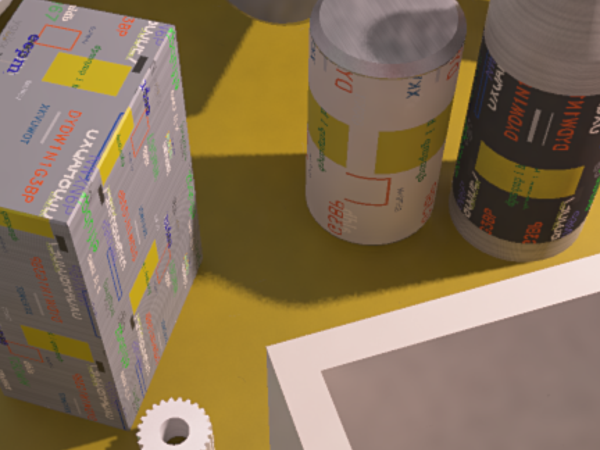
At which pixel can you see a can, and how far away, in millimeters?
[379,103], 421 millimeters

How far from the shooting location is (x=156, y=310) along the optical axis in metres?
0.438

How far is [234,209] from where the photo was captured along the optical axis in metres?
0.518

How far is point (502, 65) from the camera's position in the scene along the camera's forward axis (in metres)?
0.418

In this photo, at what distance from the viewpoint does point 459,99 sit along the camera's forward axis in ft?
1.861

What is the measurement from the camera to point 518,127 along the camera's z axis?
16.96 inches

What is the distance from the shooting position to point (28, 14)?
381 millimetres

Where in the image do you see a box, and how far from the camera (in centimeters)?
(67, 206), 32.4 centimeters

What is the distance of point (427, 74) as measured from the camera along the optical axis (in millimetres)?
412
